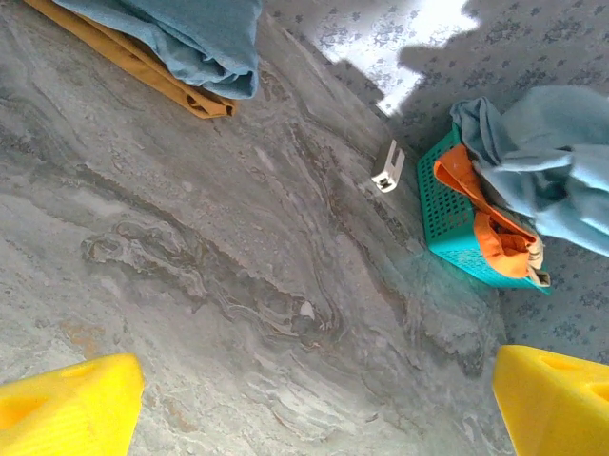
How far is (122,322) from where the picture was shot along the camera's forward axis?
27.0cm

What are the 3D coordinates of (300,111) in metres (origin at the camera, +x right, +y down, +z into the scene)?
(-0.012, -0.162, 0.516)

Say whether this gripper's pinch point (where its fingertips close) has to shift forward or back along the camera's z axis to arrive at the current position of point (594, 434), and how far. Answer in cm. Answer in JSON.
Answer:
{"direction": "back", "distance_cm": 3.1}

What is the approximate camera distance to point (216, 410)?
0.30 m

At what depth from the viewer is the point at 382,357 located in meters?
0.47

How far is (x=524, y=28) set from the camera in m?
0.56

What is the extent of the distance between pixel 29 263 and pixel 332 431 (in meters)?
0.31

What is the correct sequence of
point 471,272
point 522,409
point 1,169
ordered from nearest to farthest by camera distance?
point 522,409 < point 1,169 < point 471,272

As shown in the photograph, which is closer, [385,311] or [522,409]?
[522,409]

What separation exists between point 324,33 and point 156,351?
52.2cm

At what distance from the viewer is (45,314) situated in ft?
0.78

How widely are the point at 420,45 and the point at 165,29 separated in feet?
1.40

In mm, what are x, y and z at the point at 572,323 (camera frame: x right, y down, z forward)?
(553, 200, 775)

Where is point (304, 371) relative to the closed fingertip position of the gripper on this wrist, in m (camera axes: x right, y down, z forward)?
(-0.006, 0.109, 0.280)

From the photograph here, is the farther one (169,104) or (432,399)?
(432,399)

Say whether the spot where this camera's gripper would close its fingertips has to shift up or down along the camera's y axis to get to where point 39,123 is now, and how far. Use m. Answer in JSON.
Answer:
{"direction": "up", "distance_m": 0.113}

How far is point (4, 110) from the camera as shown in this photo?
0.26 metres

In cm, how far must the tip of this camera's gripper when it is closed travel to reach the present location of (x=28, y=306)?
22.8

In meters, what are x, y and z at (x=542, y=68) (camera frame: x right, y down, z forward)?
(0.389, -0.266, 0.614)

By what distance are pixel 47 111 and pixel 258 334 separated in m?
0.25

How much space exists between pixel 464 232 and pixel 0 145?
563mm

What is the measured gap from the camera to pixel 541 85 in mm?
640

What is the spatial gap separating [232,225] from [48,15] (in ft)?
0.74

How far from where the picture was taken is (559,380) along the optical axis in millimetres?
70

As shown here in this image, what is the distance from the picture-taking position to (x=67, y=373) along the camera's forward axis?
0.08 meters

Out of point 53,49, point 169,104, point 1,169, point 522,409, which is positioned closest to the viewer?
point 522,409
